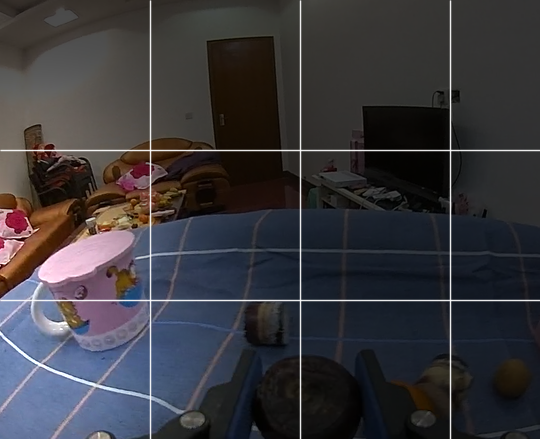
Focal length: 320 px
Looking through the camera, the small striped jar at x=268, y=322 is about 22.7 centimeters away.
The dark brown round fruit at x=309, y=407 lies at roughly 8.5 centimeters from the camera.
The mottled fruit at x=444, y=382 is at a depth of 14.3 centimeters.
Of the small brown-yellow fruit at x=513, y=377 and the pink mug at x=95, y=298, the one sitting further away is the pink mug.
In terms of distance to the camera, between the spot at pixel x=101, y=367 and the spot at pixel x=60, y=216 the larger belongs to the spot at pixel x=60, y=216.
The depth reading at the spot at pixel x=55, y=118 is 346.3 centimeters.
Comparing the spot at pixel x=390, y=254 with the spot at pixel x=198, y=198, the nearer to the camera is the spot at pixel x=390, y=254.
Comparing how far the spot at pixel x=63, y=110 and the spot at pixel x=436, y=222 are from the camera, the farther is the spot at pixel x=63, y=110.
